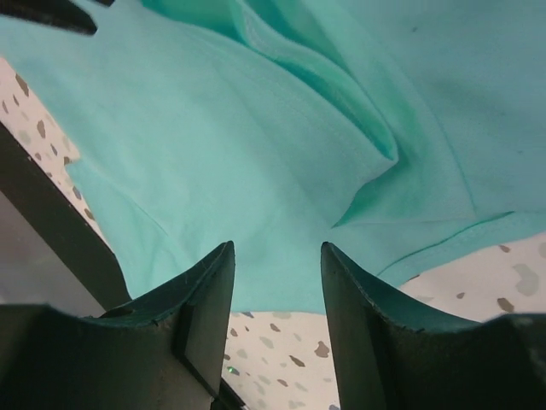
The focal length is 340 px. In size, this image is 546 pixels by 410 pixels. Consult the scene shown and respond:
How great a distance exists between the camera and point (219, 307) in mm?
115

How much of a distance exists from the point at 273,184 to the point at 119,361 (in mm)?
168

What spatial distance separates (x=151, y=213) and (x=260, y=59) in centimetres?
17.7

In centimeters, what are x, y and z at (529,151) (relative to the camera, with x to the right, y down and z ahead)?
(10.5, -2.5, 13.9)

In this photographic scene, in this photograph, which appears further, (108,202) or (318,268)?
(108,202)

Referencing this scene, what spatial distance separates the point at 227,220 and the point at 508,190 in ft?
0.57

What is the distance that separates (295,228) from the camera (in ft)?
0.72

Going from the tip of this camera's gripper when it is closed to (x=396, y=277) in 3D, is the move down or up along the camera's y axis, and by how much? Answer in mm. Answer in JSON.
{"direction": "down", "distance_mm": 22}

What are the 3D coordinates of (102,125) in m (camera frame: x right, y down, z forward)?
(-0.143, -0.068, 0.270)

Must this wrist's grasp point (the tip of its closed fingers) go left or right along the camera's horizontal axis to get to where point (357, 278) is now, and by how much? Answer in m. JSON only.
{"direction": "right", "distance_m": 0.024}

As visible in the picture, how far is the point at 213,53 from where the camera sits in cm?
18.9

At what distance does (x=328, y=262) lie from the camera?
13.1 centimetres

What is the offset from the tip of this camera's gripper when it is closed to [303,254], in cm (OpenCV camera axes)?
(1.7, 1.2, 8.0)

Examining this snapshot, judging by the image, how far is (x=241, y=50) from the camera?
0.587 ft

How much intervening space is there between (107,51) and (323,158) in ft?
0.56

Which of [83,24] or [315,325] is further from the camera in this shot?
[315,325]

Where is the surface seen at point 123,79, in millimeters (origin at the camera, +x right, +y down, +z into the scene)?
(-110, -92, 234)

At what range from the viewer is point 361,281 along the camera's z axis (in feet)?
0.32

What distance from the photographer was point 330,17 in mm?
151

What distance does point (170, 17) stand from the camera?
7.52 inches

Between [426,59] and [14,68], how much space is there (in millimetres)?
338

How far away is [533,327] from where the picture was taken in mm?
33

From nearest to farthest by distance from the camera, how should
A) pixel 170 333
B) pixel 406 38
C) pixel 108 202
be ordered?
pixel 170 333, pixel 406 38, pixel 108 202

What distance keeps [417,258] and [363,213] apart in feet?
0.13

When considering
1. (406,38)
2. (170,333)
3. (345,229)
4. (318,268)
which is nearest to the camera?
(170,333)

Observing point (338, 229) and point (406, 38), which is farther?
point (338, 229)

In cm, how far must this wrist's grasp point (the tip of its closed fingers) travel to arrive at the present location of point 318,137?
7.0
